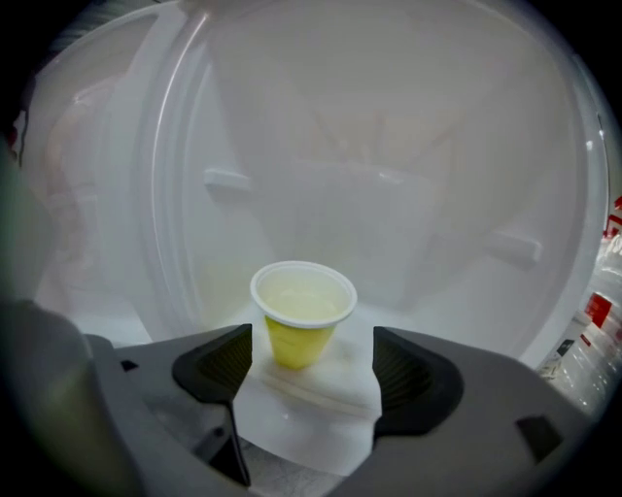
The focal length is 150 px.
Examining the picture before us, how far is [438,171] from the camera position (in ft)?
0.750

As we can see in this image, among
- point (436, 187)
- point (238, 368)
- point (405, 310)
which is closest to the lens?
point (238, 368)

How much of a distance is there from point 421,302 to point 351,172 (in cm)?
34.8

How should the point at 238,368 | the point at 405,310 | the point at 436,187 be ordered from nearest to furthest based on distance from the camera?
the point at 238,368 < the point at 436,187 < the point at 405,310

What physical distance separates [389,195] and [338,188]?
0.111 meters

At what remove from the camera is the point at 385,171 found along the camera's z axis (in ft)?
0.885

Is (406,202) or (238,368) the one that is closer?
(238,368)

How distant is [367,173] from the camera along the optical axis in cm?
28.3

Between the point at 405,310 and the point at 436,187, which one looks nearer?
the point at 436,187

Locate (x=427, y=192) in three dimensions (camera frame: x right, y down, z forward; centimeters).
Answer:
(24.3, -12.8, 25.0)

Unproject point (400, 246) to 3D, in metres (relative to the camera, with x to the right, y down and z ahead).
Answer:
(0.197, -0.017, 0.295)

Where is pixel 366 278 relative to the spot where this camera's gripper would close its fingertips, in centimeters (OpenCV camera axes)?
(14.0, 0.6, 23.1)

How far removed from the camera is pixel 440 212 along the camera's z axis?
0.246 meters

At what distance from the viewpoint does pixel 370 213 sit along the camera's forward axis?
11.88 inches

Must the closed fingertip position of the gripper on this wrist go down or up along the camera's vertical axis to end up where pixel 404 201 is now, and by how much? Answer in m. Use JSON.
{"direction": "up", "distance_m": 0.163}

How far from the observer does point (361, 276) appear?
1.122 feet

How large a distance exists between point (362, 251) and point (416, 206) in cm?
15.6

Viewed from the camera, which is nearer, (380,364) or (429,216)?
(380,364)

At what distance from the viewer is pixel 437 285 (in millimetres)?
276

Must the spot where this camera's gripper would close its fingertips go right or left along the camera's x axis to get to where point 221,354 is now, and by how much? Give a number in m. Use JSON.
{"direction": "left", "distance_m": 0.031}

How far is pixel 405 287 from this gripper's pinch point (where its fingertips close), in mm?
309

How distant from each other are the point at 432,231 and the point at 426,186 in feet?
0.315

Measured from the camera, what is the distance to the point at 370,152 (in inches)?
10.64

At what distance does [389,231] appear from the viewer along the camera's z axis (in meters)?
0.297

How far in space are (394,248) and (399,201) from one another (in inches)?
4.10

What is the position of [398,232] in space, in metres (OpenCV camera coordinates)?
(0.189, -0.046, 0.289)

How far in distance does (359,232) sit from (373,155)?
17.4cm
